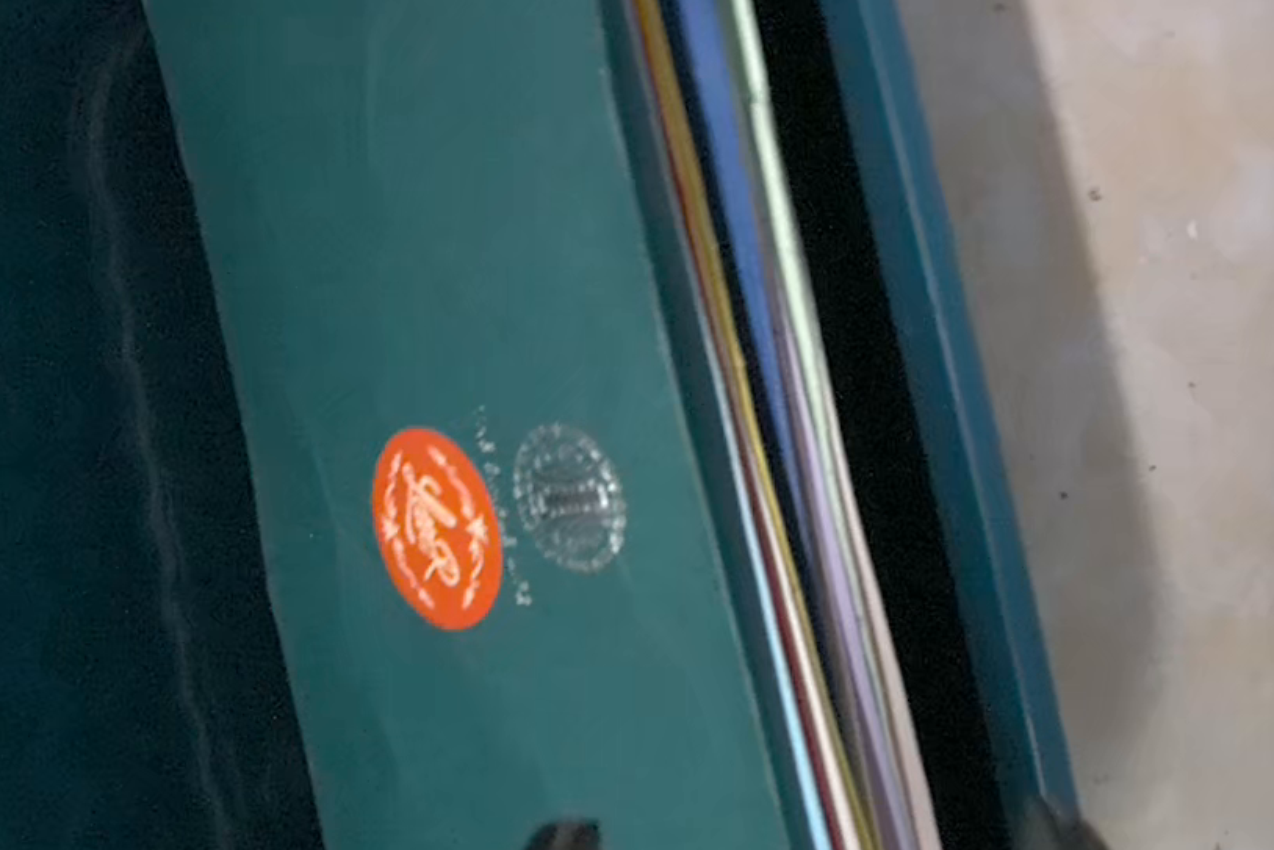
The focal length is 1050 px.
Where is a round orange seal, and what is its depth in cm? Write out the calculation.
Position in the image: (428, 489)
Edges: (418, 430), (458, 629)
Span in the image = sqrt((458 - 418)^2 + (629 - 430)^2) = 203 px
Physical span: about 2.9 cm
Depth = focal length * physical span / span in the image = 1050 * 2.9 / 203 = 15.0 cm
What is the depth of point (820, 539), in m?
0.147
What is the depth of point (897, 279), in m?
0.167
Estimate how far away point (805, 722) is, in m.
0.139
